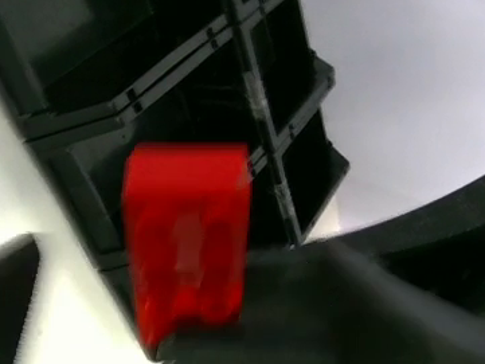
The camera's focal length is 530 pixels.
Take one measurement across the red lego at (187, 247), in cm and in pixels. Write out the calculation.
Real span ~ 3.2 cm
Endpoints: (128, 247), (245, 247)
Span in pixels = 245 - 128 = 117 px
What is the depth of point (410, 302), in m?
0.097
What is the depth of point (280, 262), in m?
0.169
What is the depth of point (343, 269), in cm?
12.7
